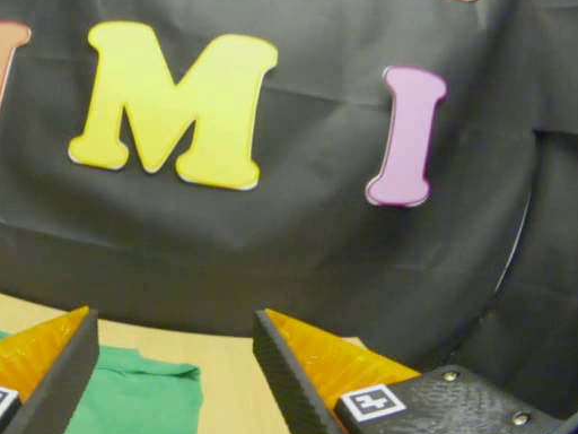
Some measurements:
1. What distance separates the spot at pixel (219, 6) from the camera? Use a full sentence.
The estimated depth of the spot at pixel (219, 6) from the camera is 58.9 cm.
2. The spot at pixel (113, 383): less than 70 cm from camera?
Yes.
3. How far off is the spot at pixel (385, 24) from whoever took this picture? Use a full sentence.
The z-distance from the camera to the spot at pixel (385, 24) is 69.3 cm.
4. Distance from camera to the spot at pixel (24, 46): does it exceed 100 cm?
No.
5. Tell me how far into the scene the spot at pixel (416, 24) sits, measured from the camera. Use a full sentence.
The spot at pixel (416, 24) has a depth from the camera of 71.3 cm.
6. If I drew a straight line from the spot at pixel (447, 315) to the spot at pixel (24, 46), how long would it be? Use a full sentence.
Measured in 3D, the distance from the spot at pixel (447, 315) to the spot at pixel (24, 46) is 118.3 cm.
